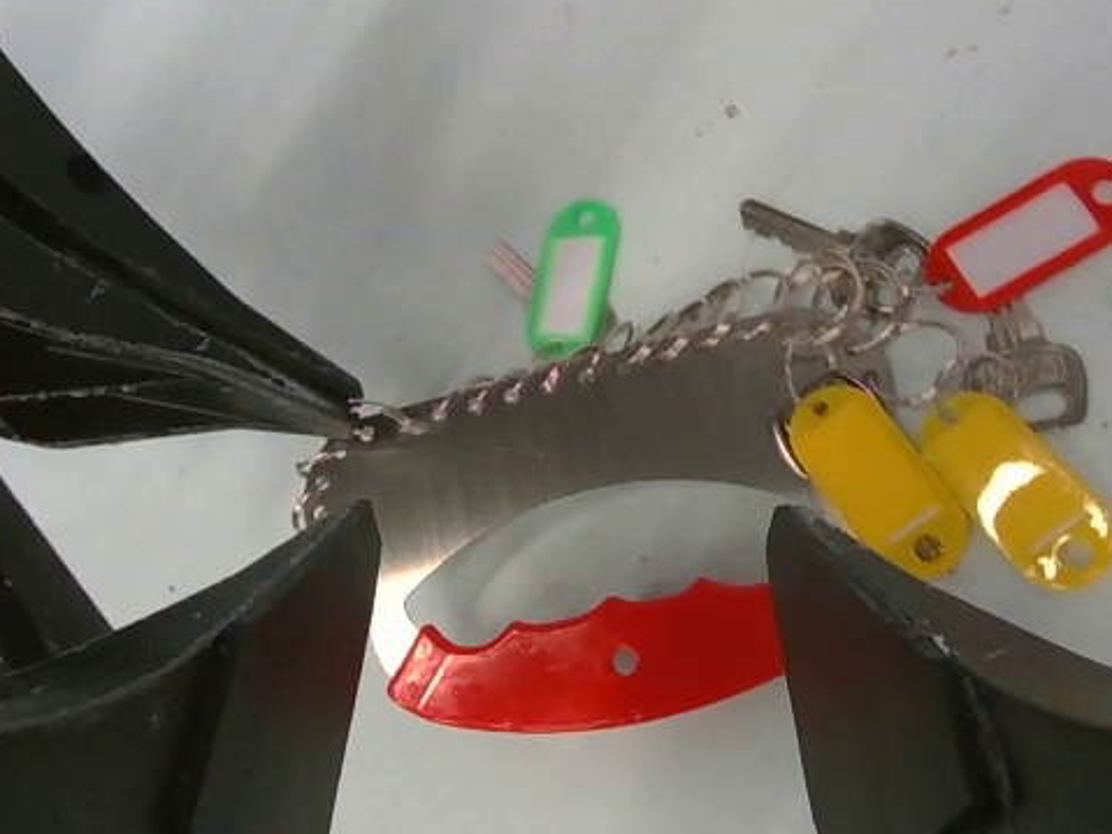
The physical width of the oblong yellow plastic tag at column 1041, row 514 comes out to 0.02 meters.
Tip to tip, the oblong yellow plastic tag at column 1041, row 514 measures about 0.05 meters.
